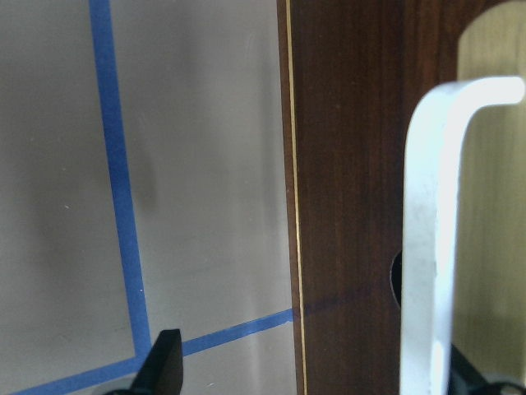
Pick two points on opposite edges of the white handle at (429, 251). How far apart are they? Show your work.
True size ≈ 9.4 cm
Edge pixels: (400, 364), (474, 80)
Size in pixels = sqrt((474 - 400)^2 + (364 - 80)^2) = 293 px
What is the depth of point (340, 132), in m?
0.201
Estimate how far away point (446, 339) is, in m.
0.115
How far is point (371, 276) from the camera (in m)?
0.199
